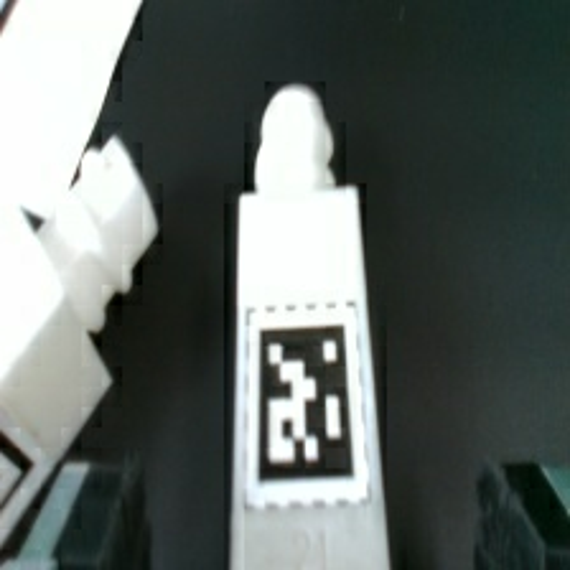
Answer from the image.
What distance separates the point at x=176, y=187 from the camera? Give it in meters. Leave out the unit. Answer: 0.140
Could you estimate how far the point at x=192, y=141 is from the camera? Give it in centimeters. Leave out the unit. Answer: 14.6
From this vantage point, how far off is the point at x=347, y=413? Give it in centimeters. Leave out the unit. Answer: 8.7
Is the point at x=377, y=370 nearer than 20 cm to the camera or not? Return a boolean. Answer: True
